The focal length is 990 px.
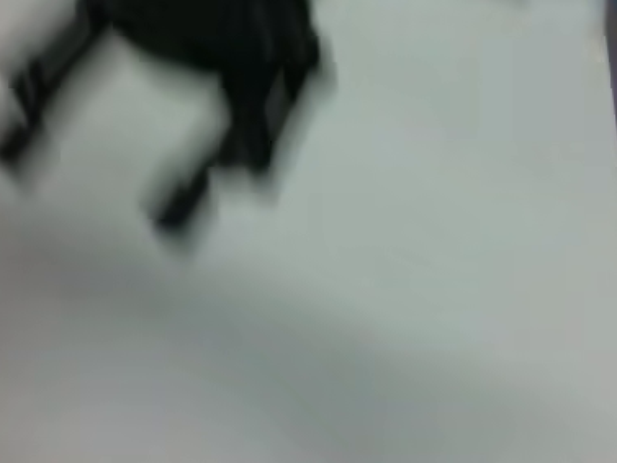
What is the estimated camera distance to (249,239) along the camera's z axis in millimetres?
462

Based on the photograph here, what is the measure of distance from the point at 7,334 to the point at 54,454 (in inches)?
2.20

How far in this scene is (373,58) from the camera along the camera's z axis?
1.964 feet

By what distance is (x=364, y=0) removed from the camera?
2.104 ft

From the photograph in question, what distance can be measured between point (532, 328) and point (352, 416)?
0.114 m

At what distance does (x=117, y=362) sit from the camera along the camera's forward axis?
39.3cm

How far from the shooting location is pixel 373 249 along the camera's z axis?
1.582ft

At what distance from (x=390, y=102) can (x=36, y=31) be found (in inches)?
7.83

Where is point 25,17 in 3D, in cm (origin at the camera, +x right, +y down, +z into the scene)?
(-15.2, -11.5, 52.9)

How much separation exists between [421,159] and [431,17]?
0.148 m

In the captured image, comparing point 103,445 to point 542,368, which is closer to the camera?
point 103,445

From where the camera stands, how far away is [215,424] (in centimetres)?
38.7

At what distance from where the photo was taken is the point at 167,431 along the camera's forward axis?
379mm

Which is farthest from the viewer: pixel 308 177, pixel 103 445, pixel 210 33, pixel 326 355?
pixel 308 177

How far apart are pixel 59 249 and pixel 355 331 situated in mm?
134

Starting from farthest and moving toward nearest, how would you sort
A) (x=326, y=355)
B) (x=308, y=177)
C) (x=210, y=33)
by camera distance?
(x=308, y=177) → (x=326, y=355) → (x=210, y=33)

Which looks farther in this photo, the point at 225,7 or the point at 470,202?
the point at 470,202

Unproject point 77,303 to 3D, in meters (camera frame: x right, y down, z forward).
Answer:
(-0.095, 0.030, 0.407)

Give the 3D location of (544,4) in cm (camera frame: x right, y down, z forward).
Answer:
(16.3, -15.8, 70.5)

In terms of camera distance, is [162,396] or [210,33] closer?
[210,33]

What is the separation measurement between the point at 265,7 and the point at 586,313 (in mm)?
269

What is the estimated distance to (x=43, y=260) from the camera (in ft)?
1.369

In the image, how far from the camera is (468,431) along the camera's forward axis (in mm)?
423
